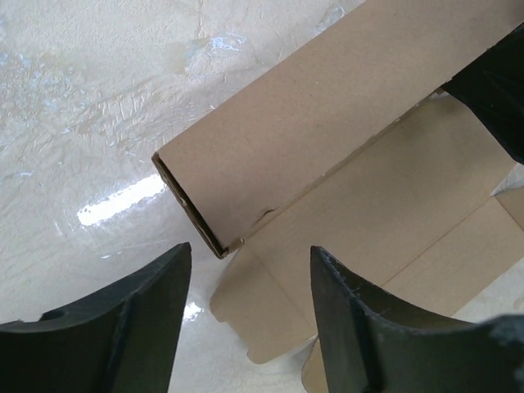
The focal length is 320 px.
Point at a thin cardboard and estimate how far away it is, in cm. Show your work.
Position in the image: (306, 116)
Edge pixels: (304, 45), (375, 136)
Size in pixels = √((375 - 304)² + (136 - 45)²) = 115 px
True size ≈ 5.0 cm
Depth = focal length · true size / size in pixels = 320 · 5.0 / 115 = 13.9 cm
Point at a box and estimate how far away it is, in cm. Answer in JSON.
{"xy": [308, 160], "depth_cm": 13.3}
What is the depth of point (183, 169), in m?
0.130
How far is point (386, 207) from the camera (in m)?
0.236
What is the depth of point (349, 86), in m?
0.136
